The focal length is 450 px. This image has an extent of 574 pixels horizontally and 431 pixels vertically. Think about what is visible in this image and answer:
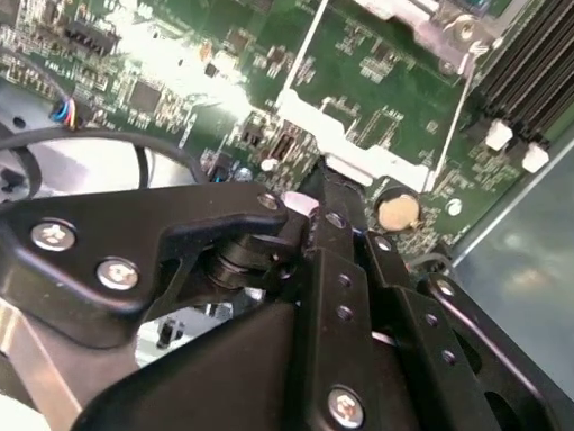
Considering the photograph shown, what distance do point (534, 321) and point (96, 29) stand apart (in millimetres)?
253

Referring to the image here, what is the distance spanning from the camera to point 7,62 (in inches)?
7.04

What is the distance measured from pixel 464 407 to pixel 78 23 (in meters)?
0.180

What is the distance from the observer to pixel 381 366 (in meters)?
0.084

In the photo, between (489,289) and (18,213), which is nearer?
(18,213)

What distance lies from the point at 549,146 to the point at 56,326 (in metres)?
0.186

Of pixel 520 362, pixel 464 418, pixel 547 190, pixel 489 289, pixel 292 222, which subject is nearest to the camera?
pixel 464 418

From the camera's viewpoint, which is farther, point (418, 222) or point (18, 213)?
point (418, 222)

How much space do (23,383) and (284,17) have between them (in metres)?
0.144

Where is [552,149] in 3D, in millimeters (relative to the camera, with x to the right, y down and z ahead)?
(116, -29, 190)

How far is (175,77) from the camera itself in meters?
0.181

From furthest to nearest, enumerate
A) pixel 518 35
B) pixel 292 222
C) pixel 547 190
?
pixel 547 190
pixel 518 35
pixel 292 222

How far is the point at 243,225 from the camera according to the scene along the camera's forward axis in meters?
0.108

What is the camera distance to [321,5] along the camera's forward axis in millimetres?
161

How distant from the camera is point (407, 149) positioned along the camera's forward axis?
0.195 meters

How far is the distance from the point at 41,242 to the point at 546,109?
0.625 ft

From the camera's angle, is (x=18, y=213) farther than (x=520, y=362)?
No

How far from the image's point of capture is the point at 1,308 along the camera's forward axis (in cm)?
6.9

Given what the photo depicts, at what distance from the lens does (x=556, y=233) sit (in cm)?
20.1

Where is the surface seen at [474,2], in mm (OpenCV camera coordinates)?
(68, -76, 157)

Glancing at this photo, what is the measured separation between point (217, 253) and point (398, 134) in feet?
0.372

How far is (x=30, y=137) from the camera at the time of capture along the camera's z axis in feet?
0.591

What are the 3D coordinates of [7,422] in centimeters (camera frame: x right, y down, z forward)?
(-10.8, 8.0, 17.4)
